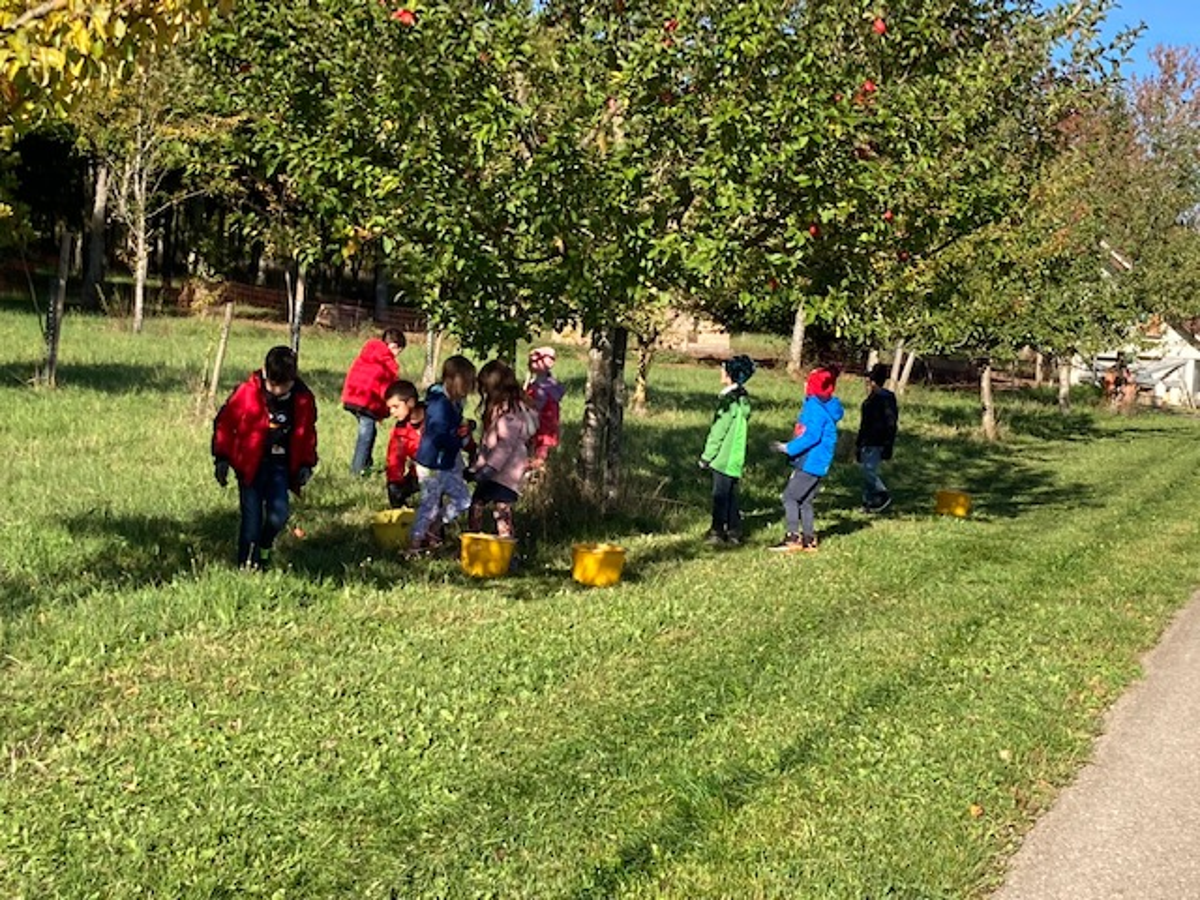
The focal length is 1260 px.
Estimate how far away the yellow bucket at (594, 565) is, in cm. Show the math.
Endpoints: (572, 565), (624, 565)
Physical size ≈ 36.0 cm
Size in the image = 624 - 572 = 52 px
Depth = focal length · physical size / size in the image = 1260 · 36.0 / 52 = 872.3 cm
